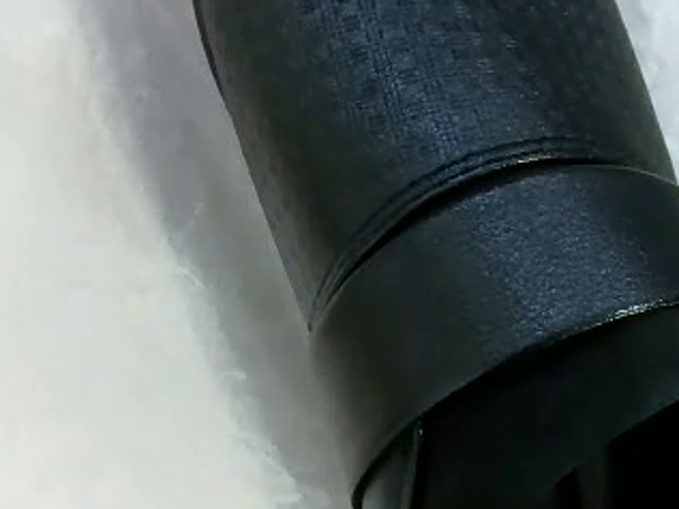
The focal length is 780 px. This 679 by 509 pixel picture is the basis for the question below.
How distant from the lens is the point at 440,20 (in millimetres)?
104

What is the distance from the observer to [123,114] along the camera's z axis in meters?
0.171

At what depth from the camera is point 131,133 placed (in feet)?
0.564

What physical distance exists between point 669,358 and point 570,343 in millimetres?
12

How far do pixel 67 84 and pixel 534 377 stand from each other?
131mm

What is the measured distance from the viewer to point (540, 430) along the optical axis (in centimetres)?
8.6

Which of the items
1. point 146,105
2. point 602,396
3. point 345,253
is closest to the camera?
point 602,396

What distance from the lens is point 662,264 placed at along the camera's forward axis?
0.091 m

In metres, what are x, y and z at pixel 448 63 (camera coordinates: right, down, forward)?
(0.015, -0.026, 0.103)

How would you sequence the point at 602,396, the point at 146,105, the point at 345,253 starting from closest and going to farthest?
the point at 602,396 < the point at 345,253 < the point at 146,105

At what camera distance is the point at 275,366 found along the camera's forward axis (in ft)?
0.601

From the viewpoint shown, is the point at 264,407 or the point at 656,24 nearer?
the point at 264,407

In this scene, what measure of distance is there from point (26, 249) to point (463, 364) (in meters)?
0.142

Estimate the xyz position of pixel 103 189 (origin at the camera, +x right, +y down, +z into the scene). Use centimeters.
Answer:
(-5.5, -1.6, 17.7)

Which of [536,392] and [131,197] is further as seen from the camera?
[131,197]

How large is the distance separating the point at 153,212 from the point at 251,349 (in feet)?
0.130

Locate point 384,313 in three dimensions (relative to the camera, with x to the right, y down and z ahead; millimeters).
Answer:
(6, 7, 99)

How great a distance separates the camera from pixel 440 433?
9.0cm

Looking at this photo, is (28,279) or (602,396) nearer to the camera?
(602,396)

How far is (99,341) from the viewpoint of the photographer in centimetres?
19.5

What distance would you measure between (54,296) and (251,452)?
0.066 meters

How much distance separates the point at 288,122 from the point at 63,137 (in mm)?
85

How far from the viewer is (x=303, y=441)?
0.186 meters
